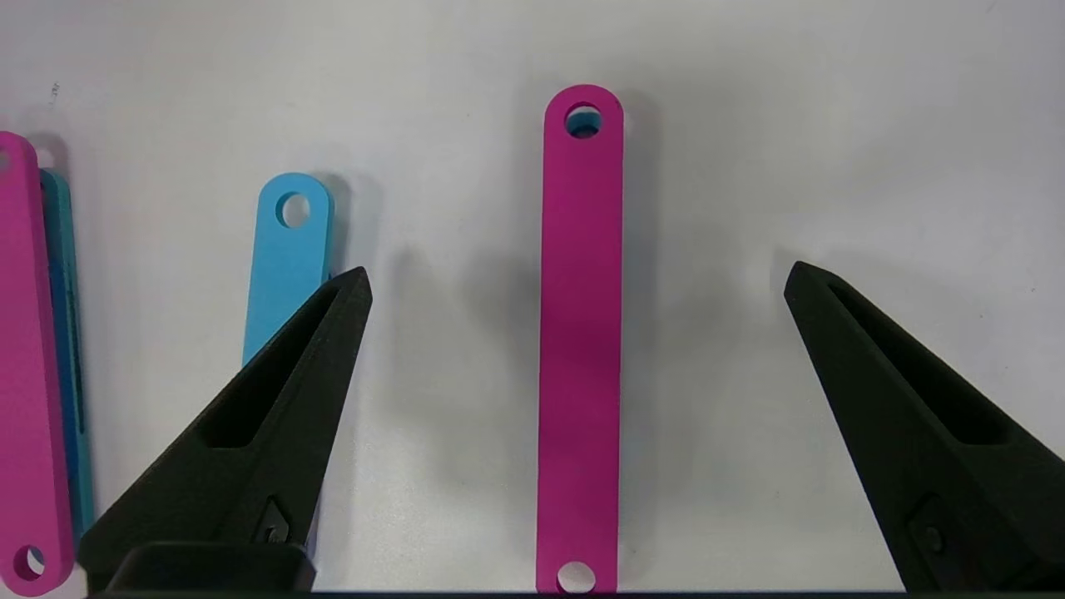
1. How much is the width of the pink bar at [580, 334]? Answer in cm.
1.9 centimetres
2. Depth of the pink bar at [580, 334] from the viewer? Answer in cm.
13.2 centimetres
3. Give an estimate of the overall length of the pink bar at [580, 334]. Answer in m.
0.117 metres
